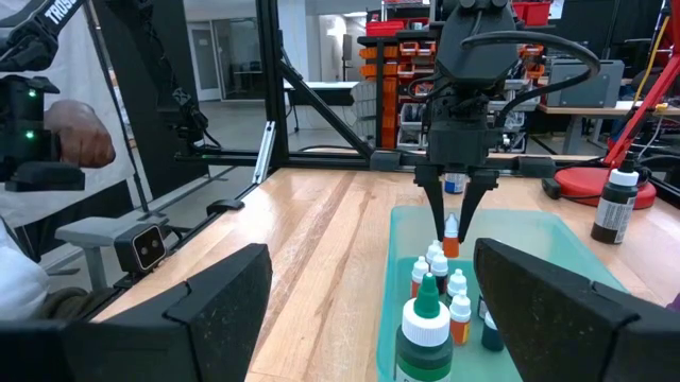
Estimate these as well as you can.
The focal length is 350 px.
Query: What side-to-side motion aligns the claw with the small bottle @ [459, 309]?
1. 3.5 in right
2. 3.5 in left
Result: 1
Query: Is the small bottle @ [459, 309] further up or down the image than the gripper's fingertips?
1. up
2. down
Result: 2
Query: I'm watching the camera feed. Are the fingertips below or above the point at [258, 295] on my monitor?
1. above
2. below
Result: 1
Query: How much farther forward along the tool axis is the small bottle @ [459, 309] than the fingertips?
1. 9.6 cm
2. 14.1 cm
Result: 2
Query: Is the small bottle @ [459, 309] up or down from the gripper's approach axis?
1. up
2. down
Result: 2
